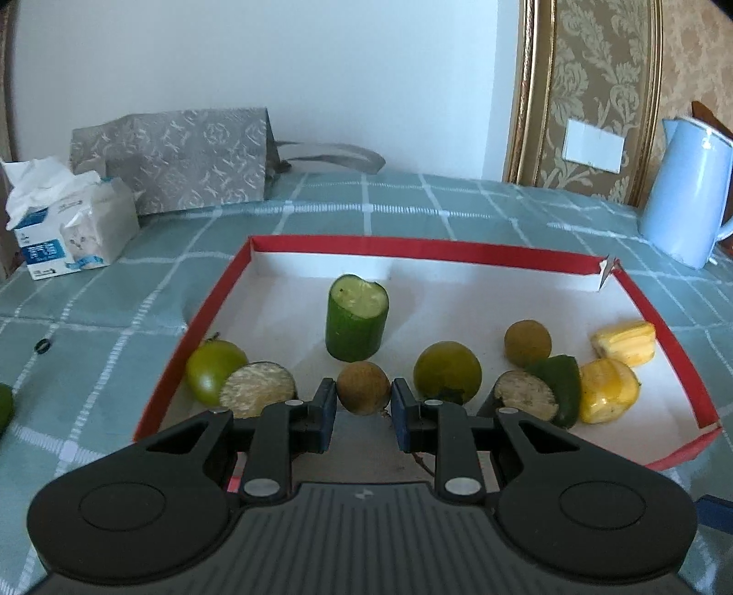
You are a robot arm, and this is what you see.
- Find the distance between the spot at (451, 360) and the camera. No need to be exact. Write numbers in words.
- Sixteen centimetres.
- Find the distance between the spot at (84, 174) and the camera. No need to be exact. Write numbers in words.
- Twenty-four centimetres.
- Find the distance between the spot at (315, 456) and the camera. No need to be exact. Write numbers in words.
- Fifteen centimetres.
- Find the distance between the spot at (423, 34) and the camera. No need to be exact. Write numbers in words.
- Fifty-one centimetres.
